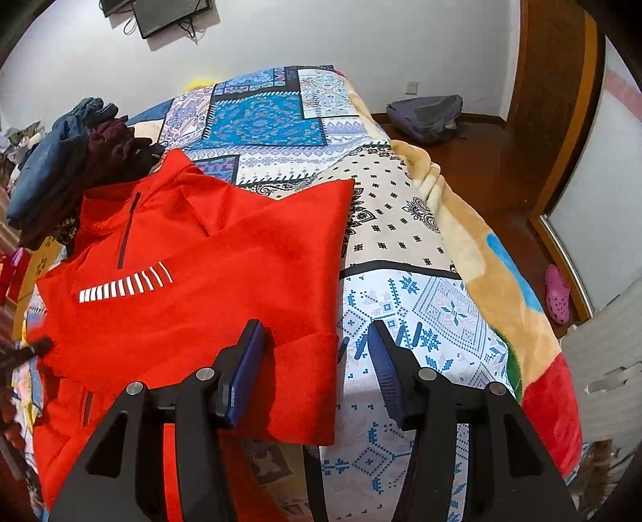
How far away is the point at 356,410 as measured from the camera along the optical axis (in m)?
0.097

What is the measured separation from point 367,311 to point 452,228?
14.4 cm

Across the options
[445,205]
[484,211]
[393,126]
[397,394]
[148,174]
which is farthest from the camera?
[393,126]

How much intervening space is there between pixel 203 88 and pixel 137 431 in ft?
2.554

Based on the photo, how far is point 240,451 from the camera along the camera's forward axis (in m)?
0.088

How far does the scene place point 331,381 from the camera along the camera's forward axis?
0.101 m

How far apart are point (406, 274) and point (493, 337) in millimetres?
72

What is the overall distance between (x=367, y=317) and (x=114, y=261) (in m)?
0.315

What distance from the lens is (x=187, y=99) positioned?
52.5cm

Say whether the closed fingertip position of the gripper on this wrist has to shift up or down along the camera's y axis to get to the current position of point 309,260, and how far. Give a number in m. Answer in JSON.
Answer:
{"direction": "up", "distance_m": 0.040}

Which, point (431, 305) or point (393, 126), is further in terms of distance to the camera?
point (393, 126)

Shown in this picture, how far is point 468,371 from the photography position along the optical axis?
102mm

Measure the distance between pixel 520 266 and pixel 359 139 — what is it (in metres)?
0.831

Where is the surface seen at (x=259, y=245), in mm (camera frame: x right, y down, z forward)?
(-36, -15, 164)

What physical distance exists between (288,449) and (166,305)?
0.433 feet

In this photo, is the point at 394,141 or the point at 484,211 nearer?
the point at 394,141

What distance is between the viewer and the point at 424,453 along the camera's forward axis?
43 mm

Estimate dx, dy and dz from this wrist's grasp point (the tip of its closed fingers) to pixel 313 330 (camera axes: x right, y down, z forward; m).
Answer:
(-0.001, -0.006, -0.012)

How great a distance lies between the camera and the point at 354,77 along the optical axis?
109.4cm

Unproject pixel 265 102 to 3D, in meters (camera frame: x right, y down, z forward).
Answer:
(-0.114, -0.387, 0.483)

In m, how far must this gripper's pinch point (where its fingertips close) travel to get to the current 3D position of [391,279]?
0.054

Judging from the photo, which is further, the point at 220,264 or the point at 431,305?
the point at 220,264

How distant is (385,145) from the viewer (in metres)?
0.284

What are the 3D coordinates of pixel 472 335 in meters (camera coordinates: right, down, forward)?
(0.094, 0.041, 0.120)

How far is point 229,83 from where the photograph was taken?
0.501 meters

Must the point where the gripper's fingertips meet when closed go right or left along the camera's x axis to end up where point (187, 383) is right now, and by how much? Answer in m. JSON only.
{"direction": "left", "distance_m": 0.043}

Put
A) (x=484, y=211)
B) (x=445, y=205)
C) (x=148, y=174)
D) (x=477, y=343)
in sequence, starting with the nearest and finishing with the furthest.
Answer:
(x=477, y=343)
(x=445, y=205)
(x=148, y=174)
(x=484, y=211)
